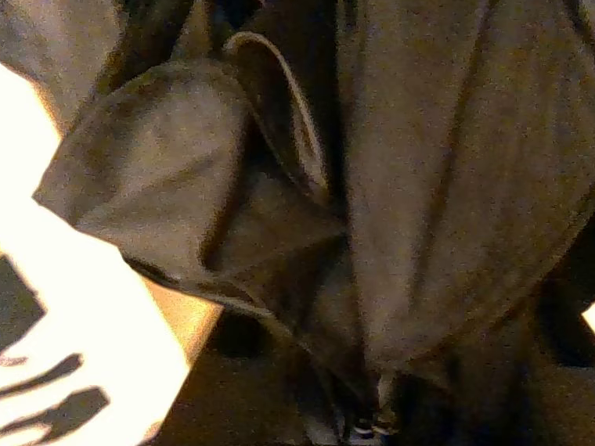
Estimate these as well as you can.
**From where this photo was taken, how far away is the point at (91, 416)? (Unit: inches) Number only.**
27.2

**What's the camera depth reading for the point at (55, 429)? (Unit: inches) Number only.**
26.9

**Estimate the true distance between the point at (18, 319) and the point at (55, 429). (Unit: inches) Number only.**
6.6

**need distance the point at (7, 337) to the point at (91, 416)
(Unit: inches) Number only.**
6.0

